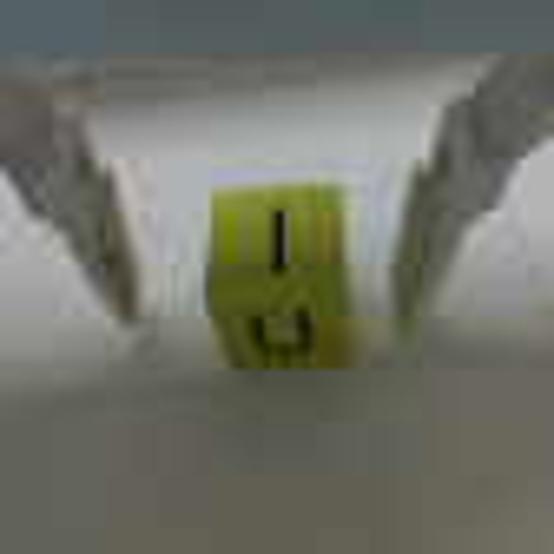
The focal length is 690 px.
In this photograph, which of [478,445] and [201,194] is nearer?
[478,445]

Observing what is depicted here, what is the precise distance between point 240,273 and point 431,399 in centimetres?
6.0

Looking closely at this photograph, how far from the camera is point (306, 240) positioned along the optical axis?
0.163 meters

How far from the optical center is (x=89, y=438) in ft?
0.584

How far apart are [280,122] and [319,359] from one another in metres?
0.094

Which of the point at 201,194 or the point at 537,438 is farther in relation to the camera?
the point at 201,194

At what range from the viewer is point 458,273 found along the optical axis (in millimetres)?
198

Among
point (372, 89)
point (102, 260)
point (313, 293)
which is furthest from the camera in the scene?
point (372, 89)

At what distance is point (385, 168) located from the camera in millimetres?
221

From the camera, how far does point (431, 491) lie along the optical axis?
164 mm

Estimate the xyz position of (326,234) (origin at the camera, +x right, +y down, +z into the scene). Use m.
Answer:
(0.010, -0.010, 0.163)

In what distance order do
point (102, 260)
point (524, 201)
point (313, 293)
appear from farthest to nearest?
point (524, 201) > point (102, 260) > point (313, 293)

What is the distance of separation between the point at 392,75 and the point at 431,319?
10.0cm

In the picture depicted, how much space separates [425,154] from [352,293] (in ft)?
0.186

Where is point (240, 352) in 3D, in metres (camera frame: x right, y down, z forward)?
(-0.011, 0.019, 0.178)

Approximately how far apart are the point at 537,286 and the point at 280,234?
0.247 feet

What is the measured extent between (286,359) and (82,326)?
6.1cm

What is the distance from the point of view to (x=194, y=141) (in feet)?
0.772

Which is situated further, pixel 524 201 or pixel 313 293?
pixel 524 201

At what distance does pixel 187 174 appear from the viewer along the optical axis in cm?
22.7

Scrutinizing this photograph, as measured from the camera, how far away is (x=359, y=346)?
0.614 ft

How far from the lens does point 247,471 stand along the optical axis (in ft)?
0.558

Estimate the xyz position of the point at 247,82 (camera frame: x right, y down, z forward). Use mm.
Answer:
(-13, -70, 250)
